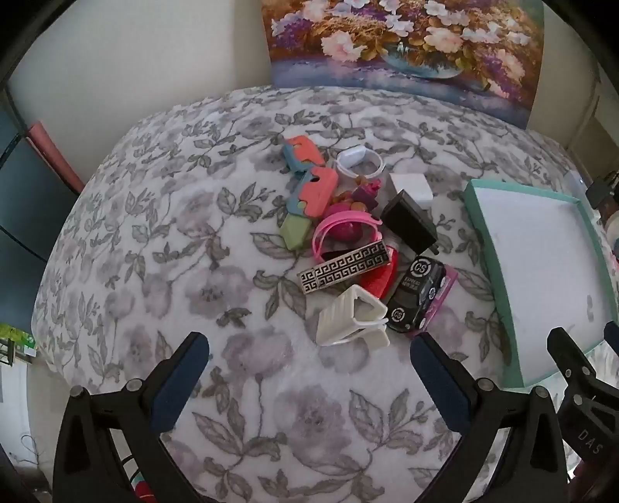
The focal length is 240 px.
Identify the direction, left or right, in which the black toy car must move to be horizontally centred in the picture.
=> left
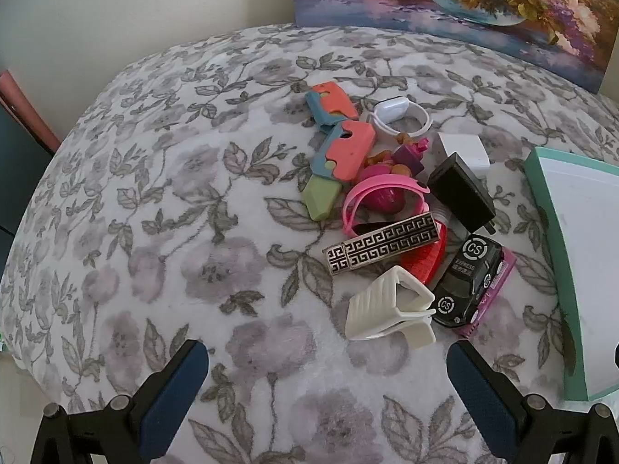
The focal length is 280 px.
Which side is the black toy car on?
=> right
